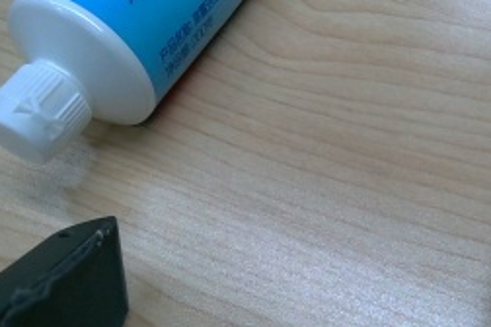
[request] width of the white cap near (37,109)?
(a) 0.8 in
(b) 0.4 in
[reply] a
[request] What's the distance to the white cap near (37,109) from the camera position?
(a) 0.3 in
(b) 1.6 in
(c) 0.7 in
(d) 3.6 in
[reply] d
